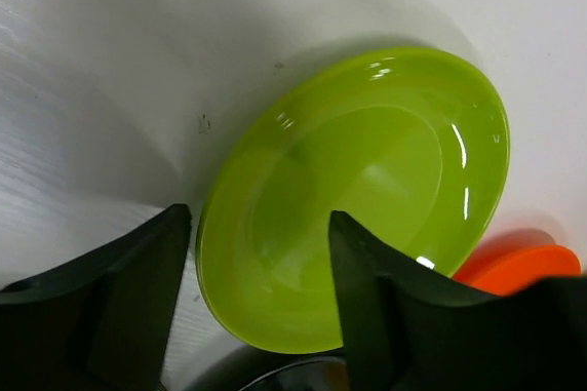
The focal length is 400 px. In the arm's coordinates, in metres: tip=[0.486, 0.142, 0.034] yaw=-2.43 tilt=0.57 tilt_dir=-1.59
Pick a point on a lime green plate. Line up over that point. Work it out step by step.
Lime green plate: at (392, 139)
Where the gripper would land: (247, 203)
Offset right in the picture ≈ 0.066 m
Offset up in the picture ≈ 0.017 m
Picture right, in the arm's axes = (cos(yaw), sin(yaw)) = (cos(-2.43), sin(-2.43)) = (-0.757, -0.653)
Picture up, in the arm's axes = (-sin(yaw), cos(yaw)) = (0.653, -0.757)
Move = offset right × picture right + offset up × picture up = 0.066 × (-0.757, -0.653) + 0.017 × (0.653, -0.757) = (-0.039, -0.056) m
Target = tip + move = (0.486, 0.142) + (-0.039, -0.056) = (0.447, 0.086) m
Length of the move = √((-0.039)² + (-0.056)²) = 0.068 m
Lined up before moving (within 0.02 m)? 0.068 ≥ 0.02, so no
